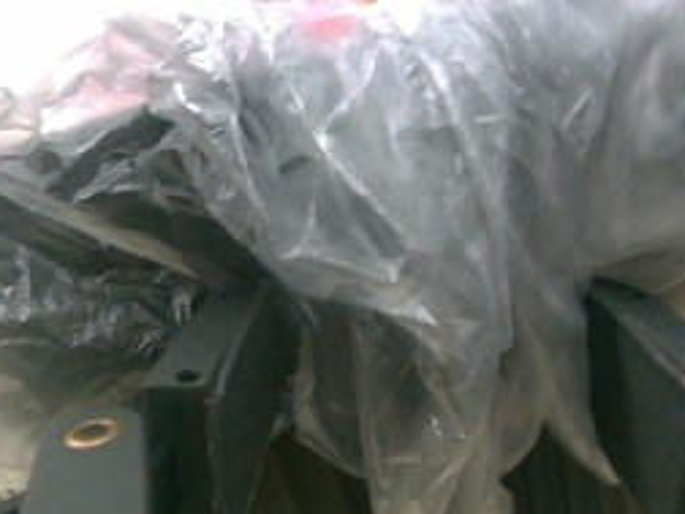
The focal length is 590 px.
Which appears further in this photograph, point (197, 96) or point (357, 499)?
point (357, 499)

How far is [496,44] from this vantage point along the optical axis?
0.258ft

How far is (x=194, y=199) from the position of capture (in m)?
0.087

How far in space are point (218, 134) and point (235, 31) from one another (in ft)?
0.052

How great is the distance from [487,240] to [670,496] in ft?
0.127

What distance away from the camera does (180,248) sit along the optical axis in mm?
90

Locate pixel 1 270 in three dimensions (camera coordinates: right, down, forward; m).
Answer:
(-0.052, 0.002, 0.092)

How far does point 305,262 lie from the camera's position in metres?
0.079

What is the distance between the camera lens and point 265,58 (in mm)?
82

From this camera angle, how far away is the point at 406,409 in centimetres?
8.6

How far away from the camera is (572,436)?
9.2cm

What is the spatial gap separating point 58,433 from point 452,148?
5.9cm

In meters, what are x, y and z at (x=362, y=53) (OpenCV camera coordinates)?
(0.003, -0.028, 0.081)

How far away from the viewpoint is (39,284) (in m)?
0.093

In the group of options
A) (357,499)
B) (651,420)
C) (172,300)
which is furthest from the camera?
(357,499)

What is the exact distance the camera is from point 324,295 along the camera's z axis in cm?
8.1

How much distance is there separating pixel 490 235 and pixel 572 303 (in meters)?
0.019

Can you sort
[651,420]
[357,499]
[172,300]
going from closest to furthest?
[651,420] < [172,300] < [357,499]

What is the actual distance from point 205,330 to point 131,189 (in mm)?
23

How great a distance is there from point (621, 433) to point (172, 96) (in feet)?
0.256

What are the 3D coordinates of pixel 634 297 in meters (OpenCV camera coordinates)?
(0.042, 0.006, 0.083)

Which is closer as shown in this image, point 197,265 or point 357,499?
point 197,265
